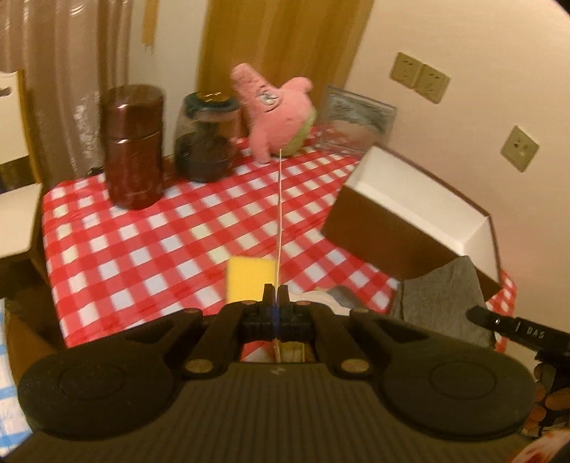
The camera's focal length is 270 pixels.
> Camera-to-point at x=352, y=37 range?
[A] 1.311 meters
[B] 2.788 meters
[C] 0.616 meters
C
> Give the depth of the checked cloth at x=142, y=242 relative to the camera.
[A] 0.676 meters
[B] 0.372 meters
B
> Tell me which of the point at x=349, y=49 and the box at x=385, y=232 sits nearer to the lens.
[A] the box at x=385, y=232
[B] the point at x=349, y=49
A
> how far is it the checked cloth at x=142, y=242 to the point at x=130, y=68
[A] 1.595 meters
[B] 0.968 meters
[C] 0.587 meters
B
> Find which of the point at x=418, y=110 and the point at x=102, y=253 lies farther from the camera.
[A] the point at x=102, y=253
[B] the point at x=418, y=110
B
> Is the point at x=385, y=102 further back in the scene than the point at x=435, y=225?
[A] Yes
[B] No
A
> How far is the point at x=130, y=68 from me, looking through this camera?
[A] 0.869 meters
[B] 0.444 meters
A
